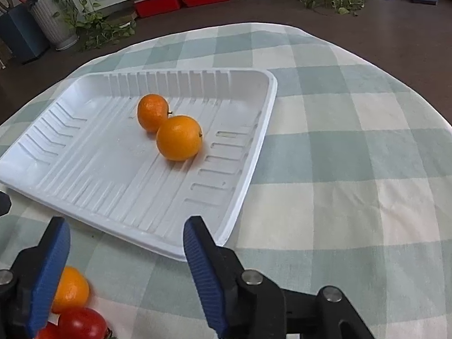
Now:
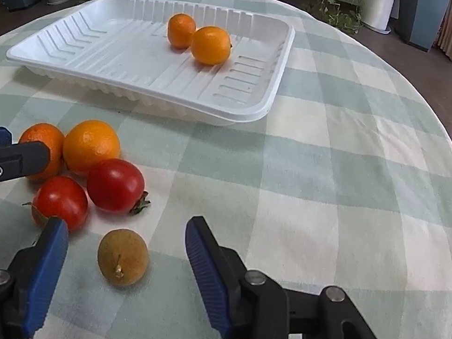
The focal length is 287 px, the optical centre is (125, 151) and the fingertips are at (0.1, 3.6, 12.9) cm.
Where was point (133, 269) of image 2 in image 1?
out of view
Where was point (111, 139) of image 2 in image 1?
[79, 284]
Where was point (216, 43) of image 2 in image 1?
[183, 136]
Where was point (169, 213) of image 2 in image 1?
out of view
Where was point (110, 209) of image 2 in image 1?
out of view
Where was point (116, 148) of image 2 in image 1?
[83, 291]
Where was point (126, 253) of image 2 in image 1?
out of view
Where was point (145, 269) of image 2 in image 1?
out of view
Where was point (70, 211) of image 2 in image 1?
out of view
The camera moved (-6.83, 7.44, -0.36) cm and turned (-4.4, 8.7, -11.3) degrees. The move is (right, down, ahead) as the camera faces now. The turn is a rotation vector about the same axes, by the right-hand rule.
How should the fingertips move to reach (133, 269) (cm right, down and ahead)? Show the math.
Match in image 1: out of view, so can't triangulate
Depth by eye ≈ 12.4 cm
Right of the camera ≈ 0.4 cm
Down from the camera ≈ 5.5 cm
Offset = (right, down, depth) − fingertips = (0.4, 5.5, 12.4) − (0.1, 3.6, 12.9) = (0.3, 1.9, -0.5) cm
Would the fingertips close on that exact spot? maybe
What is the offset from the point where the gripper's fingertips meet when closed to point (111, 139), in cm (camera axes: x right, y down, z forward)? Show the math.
Match in image 1: (79, 284)
Lens distortion: too large to triangulate
Depth by eye ≈ 17.7 cm
Right of the camera = (x − centre x) × depth / focal length = (111 − 125) × 17.7 / 287 = -0.9 cm
Down from the camera = (y − centre y) × depth / focal length = (139 − 151) × 17.7 / 287 = -0.7 cm
Offset = (right, down, depth) − fingertips = (-0.9, -0.7, 17.7) − (0.1, 3.6, 12.9) = (-1.0, -4.3, 4.8) cm
Would the fingertips close on that exact spot? no
